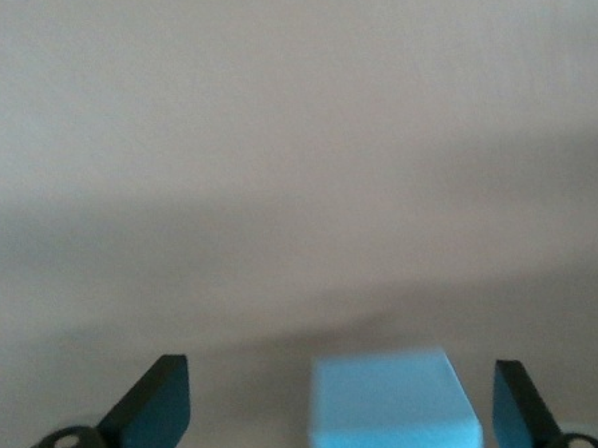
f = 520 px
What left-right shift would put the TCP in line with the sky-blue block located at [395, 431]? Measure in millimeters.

right: 17 millimeters

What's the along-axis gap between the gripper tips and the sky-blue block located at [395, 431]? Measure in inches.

0.3 inches

